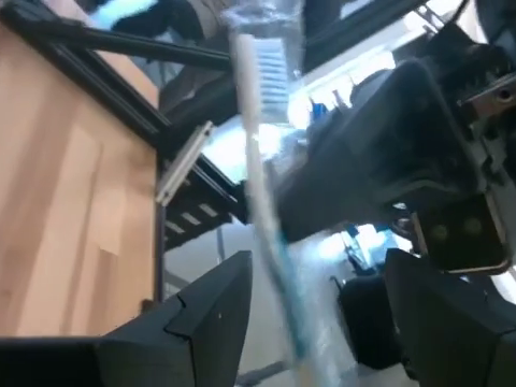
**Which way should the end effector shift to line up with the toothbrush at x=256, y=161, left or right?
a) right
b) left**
b)

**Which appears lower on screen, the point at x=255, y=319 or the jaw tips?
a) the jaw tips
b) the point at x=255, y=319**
b)

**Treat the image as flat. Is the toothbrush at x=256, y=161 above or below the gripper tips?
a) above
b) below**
a)

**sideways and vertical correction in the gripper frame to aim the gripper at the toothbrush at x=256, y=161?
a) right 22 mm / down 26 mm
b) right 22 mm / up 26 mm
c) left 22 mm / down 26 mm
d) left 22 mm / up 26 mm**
d)

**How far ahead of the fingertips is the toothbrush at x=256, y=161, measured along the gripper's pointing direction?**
19 mm.

